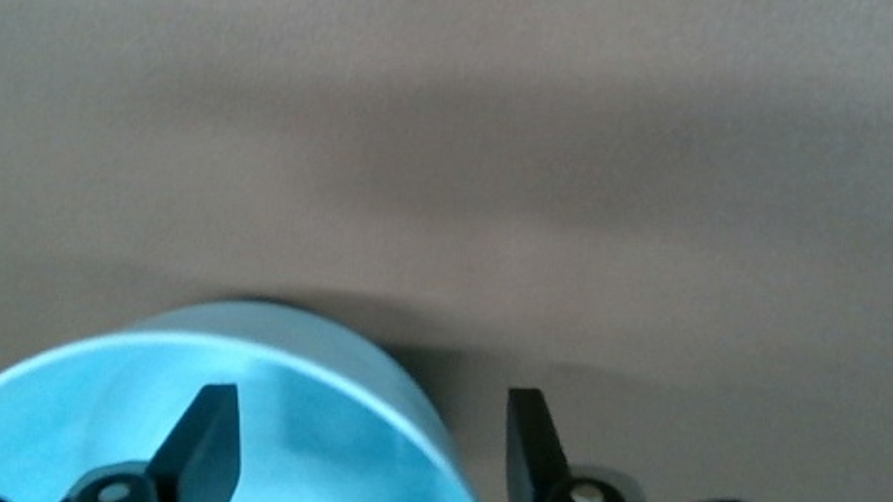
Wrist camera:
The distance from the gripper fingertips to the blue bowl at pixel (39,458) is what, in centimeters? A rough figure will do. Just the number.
7
